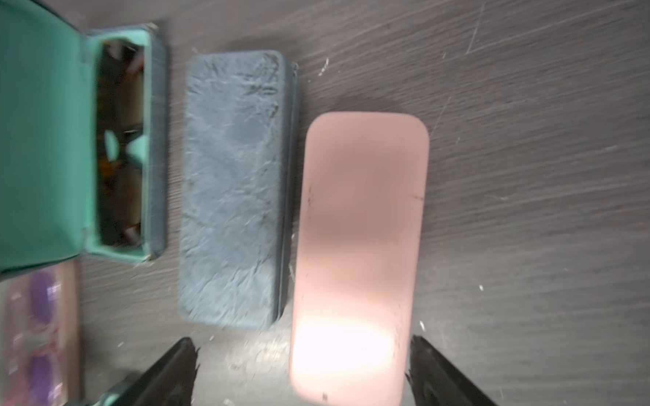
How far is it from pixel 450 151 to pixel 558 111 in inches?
2.29

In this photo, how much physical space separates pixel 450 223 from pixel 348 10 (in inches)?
5.68

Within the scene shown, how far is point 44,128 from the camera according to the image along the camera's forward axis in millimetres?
148

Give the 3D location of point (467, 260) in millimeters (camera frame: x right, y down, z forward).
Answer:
(88, 34, 158)

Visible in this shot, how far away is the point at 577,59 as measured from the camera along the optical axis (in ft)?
0.476

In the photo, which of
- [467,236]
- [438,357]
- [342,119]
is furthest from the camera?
[467,236]

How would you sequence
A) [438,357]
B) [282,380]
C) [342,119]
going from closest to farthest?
1. [438,357]
2. [342,119]
3. [282,380]

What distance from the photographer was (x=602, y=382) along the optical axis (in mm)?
147

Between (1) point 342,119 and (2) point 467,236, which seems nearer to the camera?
(1) point 342,119

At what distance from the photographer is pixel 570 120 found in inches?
5.78

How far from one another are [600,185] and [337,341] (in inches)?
6.59

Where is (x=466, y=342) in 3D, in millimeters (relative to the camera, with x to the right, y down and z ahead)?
(89, 82, 159)

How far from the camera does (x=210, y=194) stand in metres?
0.150

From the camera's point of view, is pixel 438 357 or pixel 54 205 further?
pixel 54 205

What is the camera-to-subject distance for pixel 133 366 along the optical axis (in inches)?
8.11

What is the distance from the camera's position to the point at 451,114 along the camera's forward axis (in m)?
0.157

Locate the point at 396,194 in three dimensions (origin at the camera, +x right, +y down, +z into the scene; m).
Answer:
(0.038, -0.004, 0.134)

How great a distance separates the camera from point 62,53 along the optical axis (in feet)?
0.513

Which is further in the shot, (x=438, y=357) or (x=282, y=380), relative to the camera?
(x=282, y=380)

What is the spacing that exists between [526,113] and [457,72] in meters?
0.045

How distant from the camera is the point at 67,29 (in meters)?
0.158

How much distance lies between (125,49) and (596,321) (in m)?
0.342

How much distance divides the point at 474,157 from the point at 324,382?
0.504 feet
